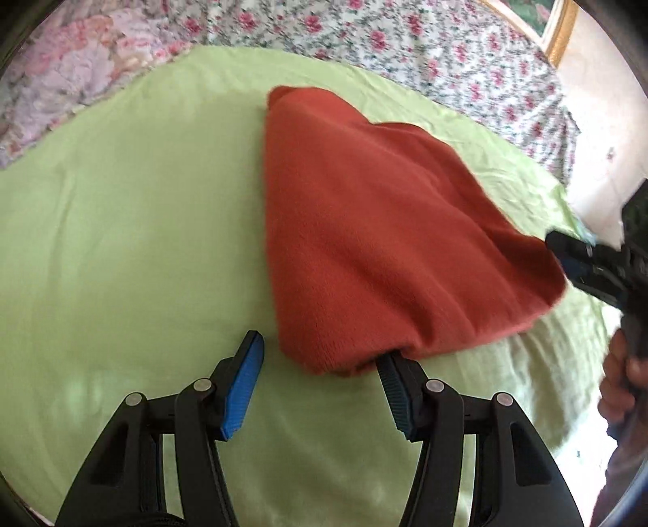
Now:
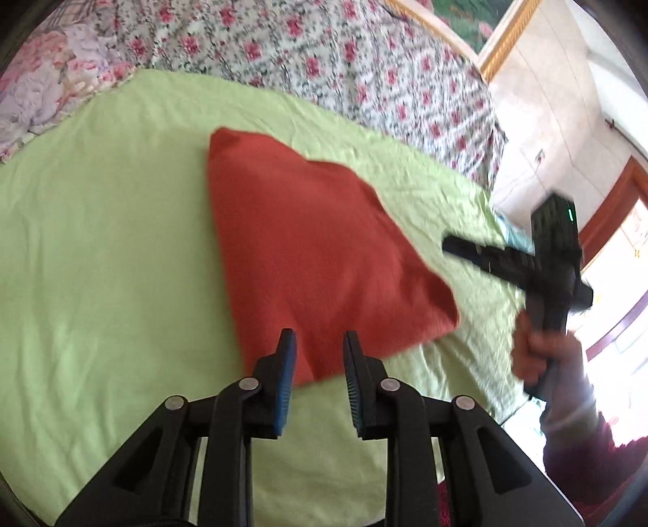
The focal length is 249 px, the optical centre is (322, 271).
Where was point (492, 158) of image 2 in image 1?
[567, 150]
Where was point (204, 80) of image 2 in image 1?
[265, 53]
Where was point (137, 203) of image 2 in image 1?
[187, 155]
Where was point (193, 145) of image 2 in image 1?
[254, 107]
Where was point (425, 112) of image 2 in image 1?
[498, 93]
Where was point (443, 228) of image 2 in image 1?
[526, 215]
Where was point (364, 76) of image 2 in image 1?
[433, 51]
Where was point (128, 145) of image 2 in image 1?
[182, 107]
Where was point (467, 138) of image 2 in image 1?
[542, 124]
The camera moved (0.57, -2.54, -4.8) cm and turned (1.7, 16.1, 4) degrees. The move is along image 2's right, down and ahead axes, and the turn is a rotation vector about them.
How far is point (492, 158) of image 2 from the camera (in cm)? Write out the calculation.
Match in image 1: (567, 150)
Lens distortion: too large to triangulate
Depth ≈ 78.2 cm
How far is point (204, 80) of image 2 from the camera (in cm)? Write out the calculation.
Match in image 1: (265, 53)
Lens distortion: too large to triangulate
Depth ≈ 38.1 cm
